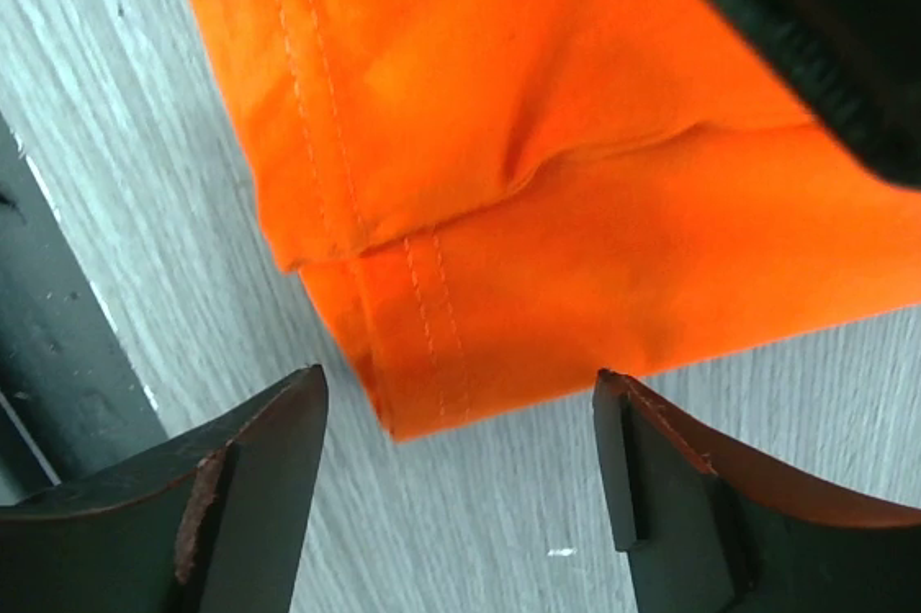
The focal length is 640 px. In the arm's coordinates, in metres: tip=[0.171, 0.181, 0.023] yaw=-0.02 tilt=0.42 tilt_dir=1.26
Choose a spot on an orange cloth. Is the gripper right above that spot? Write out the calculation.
Orange cloth: pixel (534, 175)
Where the gripper would land: (461, 387)
Gap right in the image ≈ 0.016 m
Gap up in the image ≈ 0.048 m
Image right, in the arm's axes = (cos(yaw), sin(yaw)) = (cos(-0.02), sin(-0.02)) = (1.000, -0.020)
Image up, in the arm's axes = (-sin(yaw), cos(yaw)) = (0.020, 1.000)
Move = gap right · image right + gap up · image up = 0.016 · (1.000, -0.020) + 0.048 · (0.020, 1.000) = (0.017, 0.048) m
Goal = tip + move = (0.171, 0.181) + (0.017, 0.048) = (0.188, 0.229) m
Length of the move = √(0.017² + 0.048²) = 0.051 m
Lined up (within 0.02 m)? 0.051 ≥ 0.02, so no
